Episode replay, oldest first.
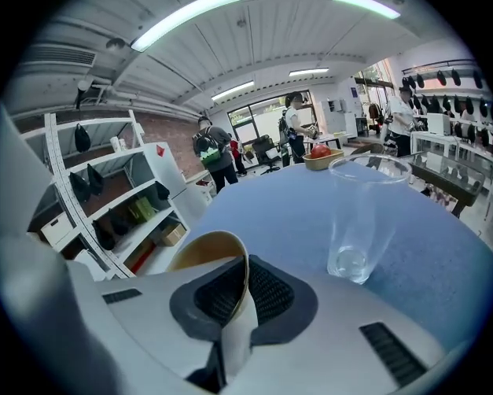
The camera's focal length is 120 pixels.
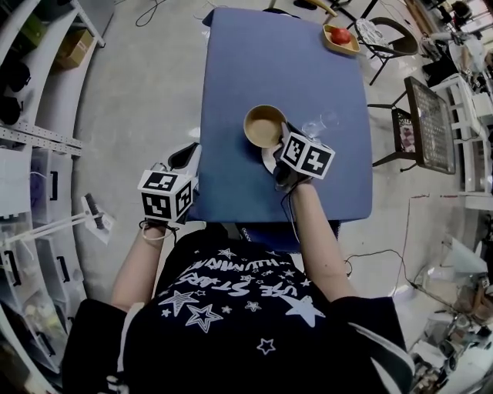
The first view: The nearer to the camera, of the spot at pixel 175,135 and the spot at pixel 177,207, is the spot at pixel 177,207.
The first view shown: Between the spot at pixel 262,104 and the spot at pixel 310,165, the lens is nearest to the spot at pixel 310,165.
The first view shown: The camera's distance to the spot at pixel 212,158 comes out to one hundred sixty-four centimetres.
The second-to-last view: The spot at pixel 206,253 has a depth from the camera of fifteen centimetres.
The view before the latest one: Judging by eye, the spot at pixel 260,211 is thirty-two centimetres from the camera.
